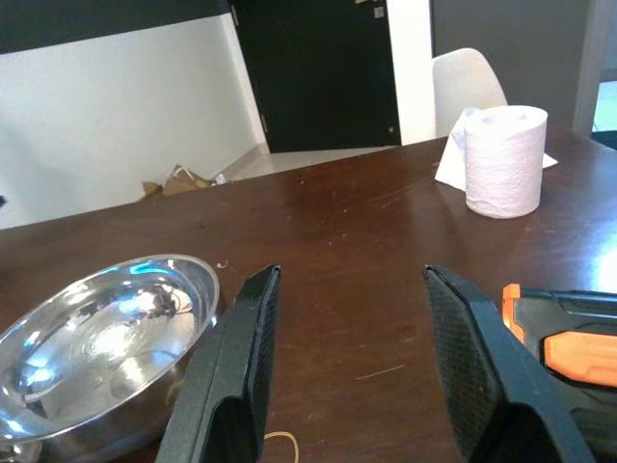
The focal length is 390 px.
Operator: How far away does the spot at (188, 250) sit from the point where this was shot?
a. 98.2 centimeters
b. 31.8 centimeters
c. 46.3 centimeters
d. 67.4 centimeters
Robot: c
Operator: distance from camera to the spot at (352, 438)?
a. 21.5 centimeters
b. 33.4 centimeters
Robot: a
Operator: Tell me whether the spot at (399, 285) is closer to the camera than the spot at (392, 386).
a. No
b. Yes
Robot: a
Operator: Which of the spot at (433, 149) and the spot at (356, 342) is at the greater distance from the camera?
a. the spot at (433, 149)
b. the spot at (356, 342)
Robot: a
